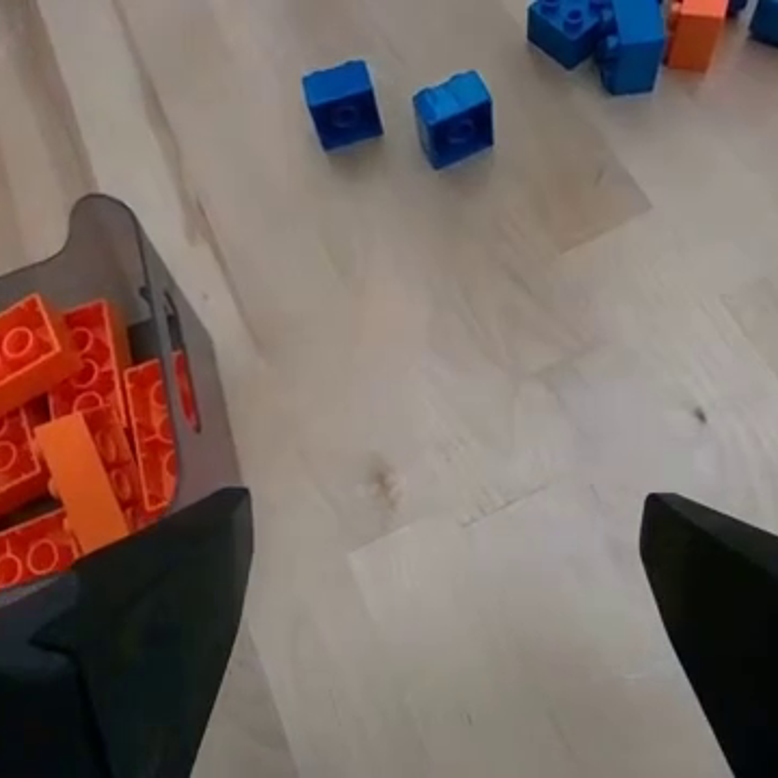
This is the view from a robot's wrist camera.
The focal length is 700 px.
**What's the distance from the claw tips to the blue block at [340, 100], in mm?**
273 mm

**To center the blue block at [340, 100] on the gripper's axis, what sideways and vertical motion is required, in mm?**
left by 36 mm, up by 69 mm

